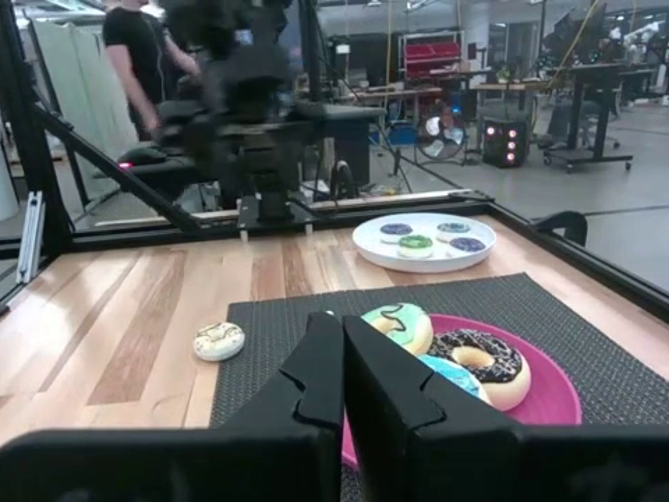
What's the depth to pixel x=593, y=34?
373.2cm
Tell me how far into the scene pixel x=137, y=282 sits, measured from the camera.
59.2cm
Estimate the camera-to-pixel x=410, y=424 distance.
6.1cm
